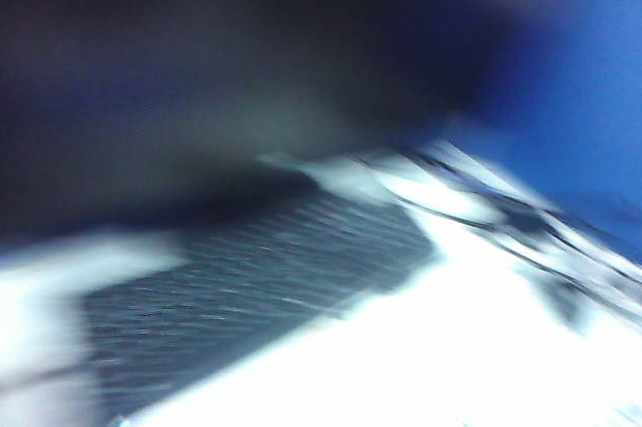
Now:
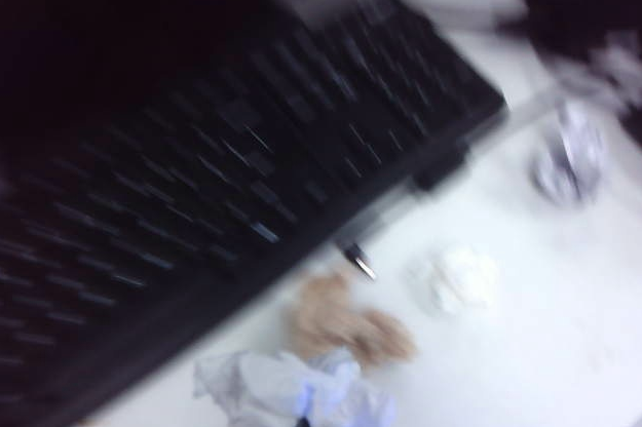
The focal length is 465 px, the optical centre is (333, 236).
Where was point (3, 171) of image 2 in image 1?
[176, 248]
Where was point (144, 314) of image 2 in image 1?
[257, 342]
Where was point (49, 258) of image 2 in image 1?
[205, 301]
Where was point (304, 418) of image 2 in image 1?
on the gripper
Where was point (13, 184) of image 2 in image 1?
[186, 256]
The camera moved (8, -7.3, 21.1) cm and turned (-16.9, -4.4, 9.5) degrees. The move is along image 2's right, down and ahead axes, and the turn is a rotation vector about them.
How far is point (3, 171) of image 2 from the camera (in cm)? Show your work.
Same point in image 1: (176, 248)
Lens distortion: small
Without the rotation = (176, 248) rotated by (16.9, 4.4, -9.5) degrees = (204, 133)
Shift in x = 204 - 3 = 201 px
Pixels from centre = 204 - 333 = -129 px
Depth = (focal length × move right - pixels from centre × move ahead) / shift = (465 × 8 - (-129) × 21.1) / 201 = (3720 - (-2721.9)) / 201 = 6441.9 / 201 = 32.0 cm
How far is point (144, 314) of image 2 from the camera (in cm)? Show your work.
Same point in image 1: (257, 342)
Lens distortion: small
Without the rotation = (257, 342) rotated by (16.9, 4.4, -9.5) degrees = (302, 211)
Shift in x = 302 - 144 = 158 px
Pixels from centre = 302 - 333 = -31 px
Depth = (focal length × move right - pixels from centre × move ahead) / shift = (465 × 8 - (-31) × 21.1) / 158 = (3720 - (-654.1)) / 158 = 4374.1 / 158 = 27.7 cm
